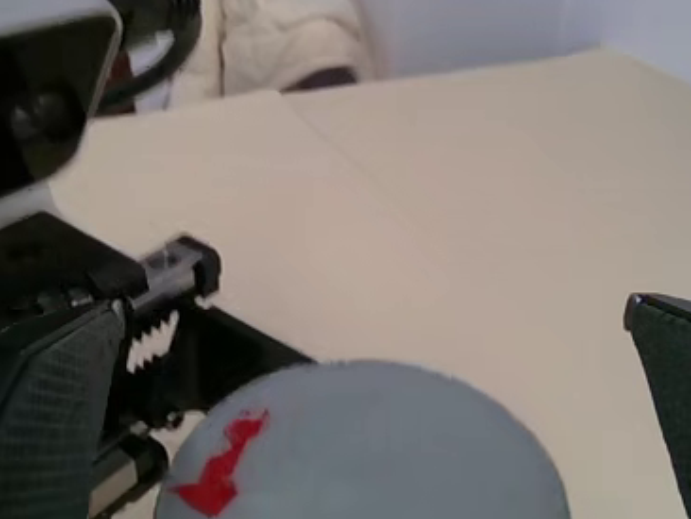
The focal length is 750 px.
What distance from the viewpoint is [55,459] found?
7.5 centimetres

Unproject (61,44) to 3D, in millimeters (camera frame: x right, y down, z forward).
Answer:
(-42, -32, 109)

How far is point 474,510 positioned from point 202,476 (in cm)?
3.6

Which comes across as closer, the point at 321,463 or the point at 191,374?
the point at 321,463

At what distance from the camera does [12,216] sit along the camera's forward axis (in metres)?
0.141

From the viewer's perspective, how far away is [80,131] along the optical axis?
0.129m

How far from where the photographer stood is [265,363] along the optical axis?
0.153 m

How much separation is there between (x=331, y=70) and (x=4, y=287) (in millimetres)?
834

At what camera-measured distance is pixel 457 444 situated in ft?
0.327

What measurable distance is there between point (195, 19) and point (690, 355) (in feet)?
0.386

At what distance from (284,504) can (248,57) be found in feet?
2.870

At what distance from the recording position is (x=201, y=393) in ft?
0.535

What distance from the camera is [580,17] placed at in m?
0.817

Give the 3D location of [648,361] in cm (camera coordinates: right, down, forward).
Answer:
(3.9, 1.3, 9.6)

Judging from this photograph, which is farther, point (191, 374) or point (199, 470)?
point (191, 374)

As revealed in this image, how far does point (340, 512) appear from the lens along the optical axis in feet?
0.303

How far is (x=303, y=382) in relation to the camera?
112 mm

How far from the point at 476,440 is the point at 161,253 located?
0.269 feet

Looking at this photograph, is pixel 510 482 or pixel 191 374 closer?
pixel 510 482

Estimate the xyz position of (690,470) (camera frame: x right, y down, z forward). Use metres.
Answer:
(0.040, 0.025, 0.086)
